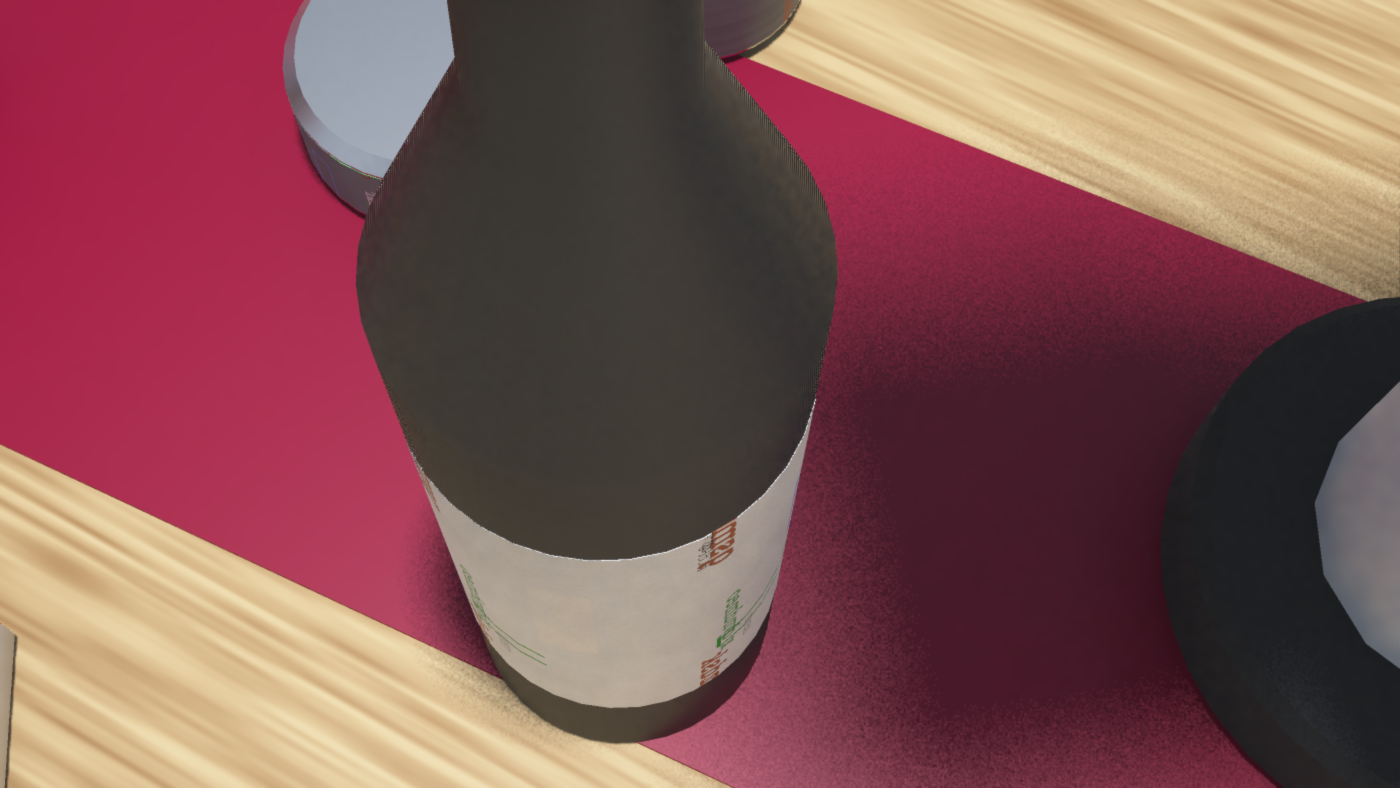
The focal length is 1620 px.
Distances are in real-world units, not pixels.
The distance separating the spot at pixel (x=1184, y=143) and the spot at pixel (x=622, y=768) is roughly 251 millimetres.
Between the spot at pixel (x=1392, y=715) and the spot at pixel (x=1184, y=143), the greater distance from the camera belongs to the spot at pixel (x=1184, y=143).
The spot at pixel (x=922, y=124) is at a depth of 489 millimetres.
In this image, the depth of the spot at pixel (x=1134, y=536) is roughly 435 millimetres.
Given the spot at pixel (x=123, y=388) and the spot at pixel (x=420, y=322), the farther one from the lens is the spot at pixel (x=123, y=388).
Along the camera's viewing axis, the spot at pixel (x=622, y=768) is 409 millimetres out.
